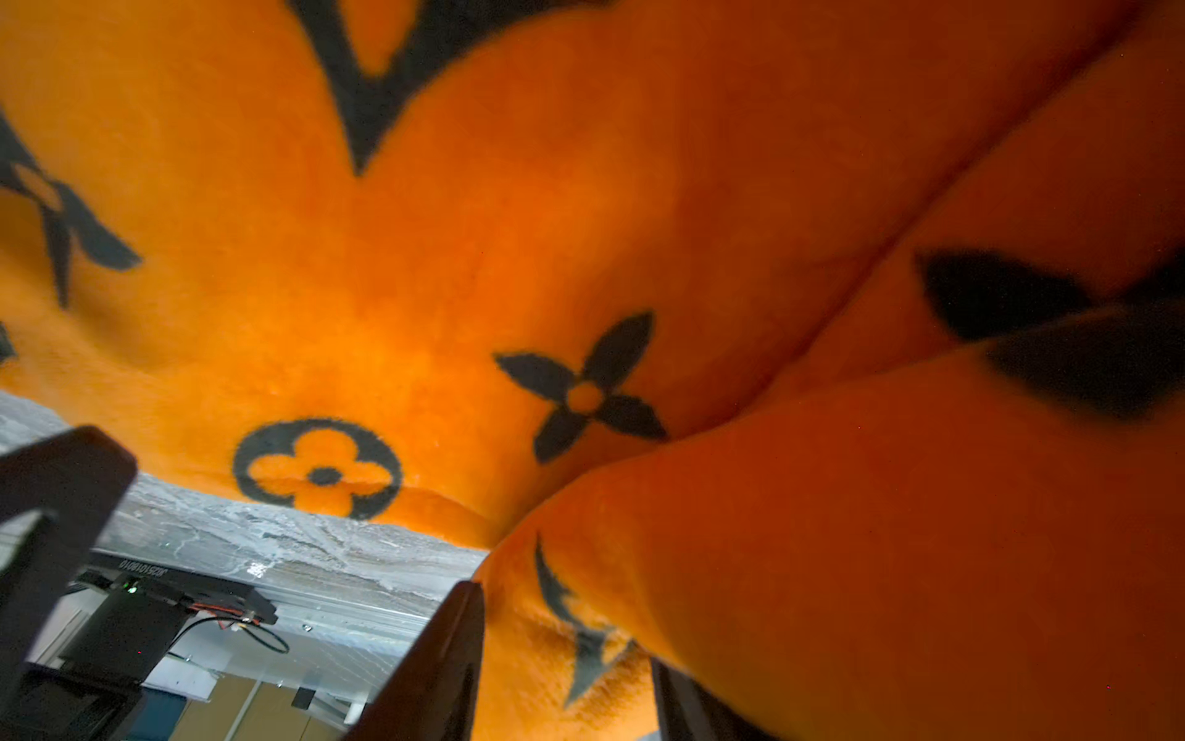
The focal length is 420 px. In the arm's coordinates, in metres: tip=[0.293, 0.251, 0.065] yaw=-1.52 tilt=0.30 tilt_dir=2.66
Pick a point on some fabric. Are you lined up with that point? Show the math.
Fabric: pixel (693, 302)
Spot straight below the gripper: (577, 602)
Gap right in the image ≈ 0.017 m
Gap up in the image ≈ 0.055 m
Image right, in the arm's axes = (cos(yaw), sin(yaw)) = (cos(-1.52), sin(-1.52)) = (0.051, -0.999)
Image up, in the arm's axes = (-sin(yaw), cos(yaw)) = (0.999, 0.051)
Move = gap right · image right + gap up · image up = 0.017 · (0.051, -0.999) + 0.055 · (0.999, 0.051) = (0.056, -0.014) m
Goal = tip + move = (0.293, 0.251) + (0.056, -0.014) = (0.349, 0.237) m
Length of the move = √(0.056² + (-0.014)²) = 0.058 m
Lined up (within 0.02 m)? 0.058 ≥ 0.02, so no
